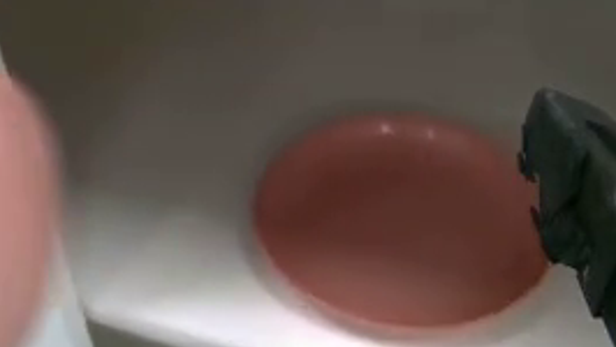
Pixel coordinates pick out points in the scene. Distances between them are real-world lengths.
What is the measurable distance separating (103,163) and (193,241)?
3.69 inches

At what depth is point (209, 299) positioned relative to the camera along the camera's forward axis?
409 mm

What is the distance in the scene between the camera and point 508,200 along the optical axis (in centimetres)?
45.3

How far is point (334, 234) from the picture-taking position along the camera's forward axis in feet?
1.383

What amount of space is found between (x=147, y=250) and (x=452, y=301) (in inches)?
6.65

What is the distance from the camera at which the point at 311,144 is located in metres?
0.471

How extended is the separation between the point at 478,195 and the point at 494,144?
0.045 meters

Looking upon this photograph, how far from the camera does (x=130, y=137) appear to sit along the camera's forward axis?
0.493 meters

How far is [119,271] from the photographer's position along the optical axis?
0.421 meters

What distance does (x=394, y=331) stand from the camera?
390 mm

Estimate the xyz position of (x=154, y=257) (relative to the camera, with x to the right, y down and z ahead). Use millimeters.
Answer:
(-90, 49, 426)

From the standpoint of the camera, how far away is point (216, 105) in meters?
0.508

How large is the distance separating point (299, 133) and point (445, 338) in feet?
0.528

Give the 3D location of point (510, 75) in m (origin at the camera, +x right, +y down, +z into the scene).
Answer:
(0.132, -0.067, 0.527)

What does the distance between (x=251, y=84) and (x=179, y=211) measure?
0.388 ft

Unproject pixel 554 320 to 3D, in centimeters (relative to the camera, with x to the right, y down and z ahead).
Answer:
(11.9, 7.2, 39.9)

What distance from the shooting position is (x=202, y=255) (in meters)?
0.427

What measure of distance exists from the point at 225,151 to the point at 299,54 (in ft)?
0.349
